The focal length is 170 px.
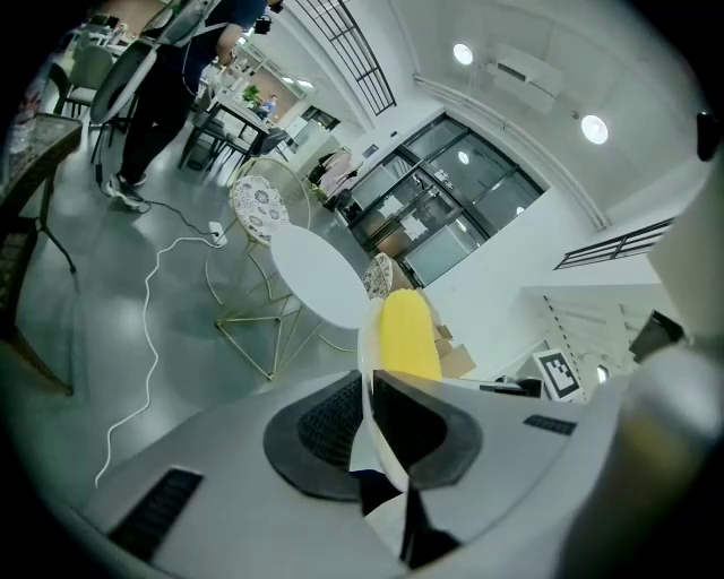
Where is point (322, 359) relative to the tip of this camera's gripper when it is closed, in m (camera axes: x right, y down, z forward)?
(-0.315, 0.470, 1.086)

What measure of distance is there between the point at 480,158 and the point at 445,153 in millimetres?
941

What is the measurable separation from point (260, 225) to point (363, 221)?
401.3 cm

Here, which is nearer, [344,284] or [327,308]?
[327,308]

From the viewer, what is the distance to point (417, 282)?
3904mm

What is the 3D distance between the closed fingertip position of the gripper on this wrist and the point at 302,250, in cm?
58.8

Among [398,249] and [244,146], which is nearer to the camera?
[244,146]

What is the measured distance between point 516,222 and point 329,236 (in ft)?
12.943

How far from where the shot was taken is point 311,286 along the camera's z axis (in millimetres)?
514

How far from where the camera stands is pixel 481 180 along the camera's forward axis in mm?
3329

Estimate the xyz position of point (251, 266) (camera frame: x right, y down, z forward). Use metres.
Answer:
(-0.852, -0.169, 1.153)

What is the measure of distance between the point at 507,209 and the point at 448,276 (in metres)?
2.242

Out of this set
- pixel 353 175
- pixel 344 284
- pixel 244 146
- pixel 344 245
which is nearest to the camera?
pixel 344 284

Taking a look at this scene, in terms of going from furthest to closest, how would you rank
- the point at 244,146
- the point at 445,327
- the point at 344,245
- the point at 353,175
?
the point at 353,175 > the point at 344,245 > the point at 445,327 > the point at 244,146

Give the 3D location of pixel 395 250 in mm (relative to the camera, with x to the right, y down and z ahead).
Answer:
(763, -946, 4131)

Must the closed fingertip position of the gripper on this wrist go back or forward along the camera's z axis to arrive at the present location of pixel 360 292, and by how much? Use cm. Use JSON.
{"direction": "forward", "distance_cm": 67.4}

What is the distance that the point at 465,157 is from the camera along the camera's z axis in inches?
135.42

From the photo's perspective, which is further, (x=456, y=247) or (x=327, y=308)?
(x=456, y=247)

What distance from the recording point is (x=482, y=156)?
3.251m

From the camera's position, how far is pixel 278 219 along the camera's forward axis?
927 millimetres

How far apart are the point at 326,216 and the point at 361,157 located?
2103 mm

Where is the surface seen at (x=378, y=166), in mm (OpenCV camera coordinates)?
(396, -3478, 4265)

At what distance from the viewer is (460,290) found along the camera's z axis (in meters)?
3.282

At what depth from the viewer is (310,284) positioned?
0.515m

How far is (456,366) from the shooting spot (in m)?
3.104

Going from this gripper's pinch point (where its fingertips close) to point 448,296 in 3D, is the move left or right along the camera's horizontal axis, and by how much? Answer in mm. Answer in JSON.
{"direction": "right", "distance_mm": 1758}

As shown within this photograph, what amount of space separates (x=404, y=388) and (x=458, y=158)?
5449mm
